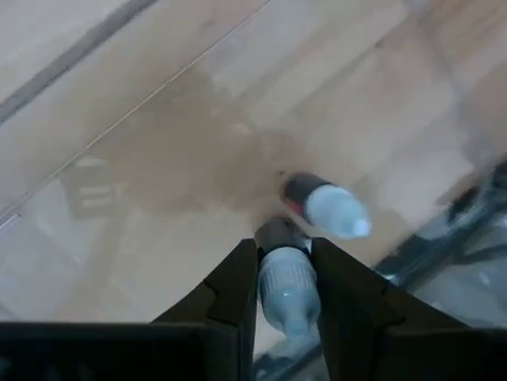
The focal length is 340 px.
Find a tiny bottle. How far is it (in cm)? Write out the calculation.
Pixel: (316, 199)
Opposite edges: (317, 227), (338, 186)
Size in pixels = sqrt((338 - 317)^2 + (227 - 186)^2) = 46 px
Actual size: about 1.7 cm
Depth = focal length * actual size / size in pixels = 340 * 1.7 / 46 = 12.6 cm
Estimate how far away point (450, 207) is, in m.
0.18
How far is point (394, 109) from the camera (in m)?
0.16
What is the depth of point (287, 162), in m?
0.16
